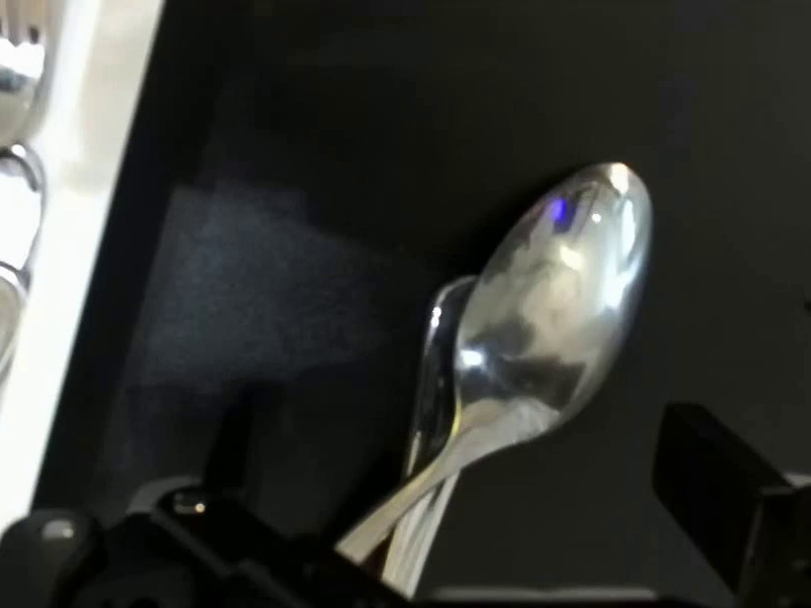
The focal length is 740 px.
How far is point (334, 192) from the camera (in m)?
0.17
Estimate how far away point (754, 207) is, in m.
0.18
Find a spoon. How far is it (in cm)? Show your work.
Location: (549, 306)
Edges: (456, 345), (578, 410)
Span in pixels = √((578 - 456)² + (410 - 345)²) = 138 px
Physical span ≈ 3.3 cm
Depth = focal length · physical span / span in pixels = 740 · 3.3 / 138 = 17.7 cm
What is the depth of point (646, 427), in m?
0.19
